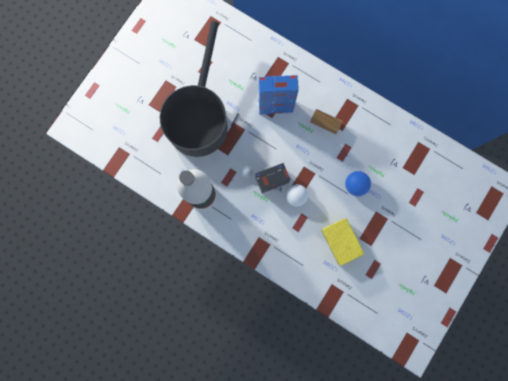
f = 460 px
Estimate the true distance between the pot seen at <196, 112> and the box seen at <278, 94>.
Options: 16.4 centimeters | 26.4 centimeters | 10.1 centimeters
26.4 centimeters
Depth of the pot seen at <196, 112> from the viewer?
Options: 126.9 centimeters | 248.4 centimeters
126.9 centimeters
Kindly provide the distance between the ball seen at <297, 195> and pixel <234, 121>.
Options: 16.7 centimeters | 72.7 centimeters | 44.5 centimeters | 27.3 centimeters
27.3 centimeters
